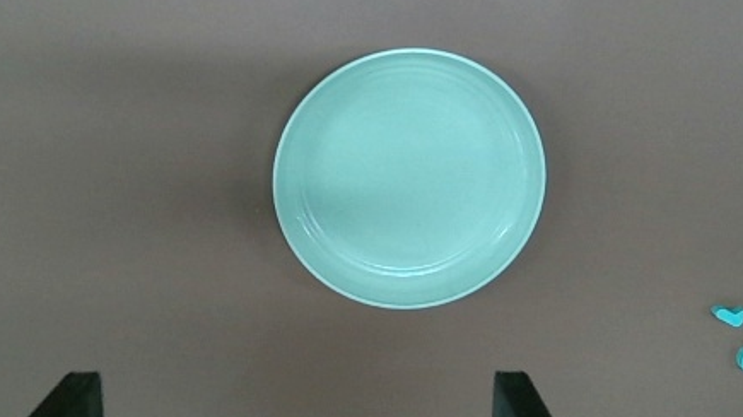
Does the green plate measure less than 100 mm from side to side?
no

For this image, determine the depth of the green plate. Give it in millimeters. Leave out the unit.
495

